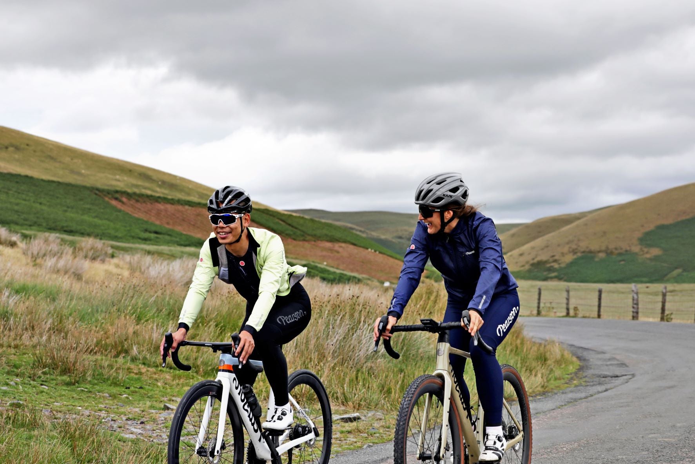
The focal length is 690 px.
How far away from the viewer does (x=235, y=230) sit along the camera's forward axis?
15.1 feet

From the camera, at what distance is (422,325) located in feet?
14.7

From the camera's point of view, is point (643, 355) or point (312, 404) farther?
point (643, 355)

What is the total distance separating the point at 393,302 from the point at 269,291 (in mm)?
836

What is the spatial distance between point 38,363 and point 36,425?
2827 mm

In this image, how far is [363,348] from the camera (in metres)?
9.79

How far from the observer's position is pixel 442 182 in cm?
479

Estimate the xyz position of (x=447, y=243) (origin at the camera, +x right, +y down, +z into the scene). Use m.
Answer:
(0.70, 0.08, 4.88)

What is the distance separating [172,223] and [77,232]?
2274cm

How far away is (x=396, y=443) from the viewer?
13.6 ft

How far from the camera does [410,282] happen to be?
4.73 meters

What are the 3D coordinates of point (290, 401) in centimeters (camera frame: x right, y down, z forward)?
(-42, 124, 504)

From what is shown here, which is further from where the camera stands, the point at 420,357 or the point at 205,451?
the point at 420,357

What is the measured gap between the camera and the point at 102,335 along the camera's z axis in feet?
31.6

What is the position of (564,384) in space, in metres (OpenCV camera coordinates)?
(3.64, 2.56, 11.58)

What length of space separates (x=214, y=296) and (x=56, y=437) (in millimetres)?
8218

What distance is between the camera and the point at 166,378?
8.90 m

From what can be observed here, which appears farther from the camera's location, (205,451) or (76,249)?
(76,249)

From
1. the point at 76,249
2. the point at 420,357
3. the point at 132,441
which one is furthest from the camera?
the point at 76,249

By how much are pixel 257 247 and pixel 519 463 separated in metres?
2.73

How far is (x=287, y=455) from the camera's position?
5.04m

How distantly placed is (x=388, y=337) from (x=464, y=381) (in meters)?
0.77

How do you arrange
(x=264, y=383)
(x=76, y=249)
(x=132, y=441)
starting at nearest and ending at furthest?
1. (x=132, y=441)
2. (x=264, y=383)
3. (x=76, y=249)
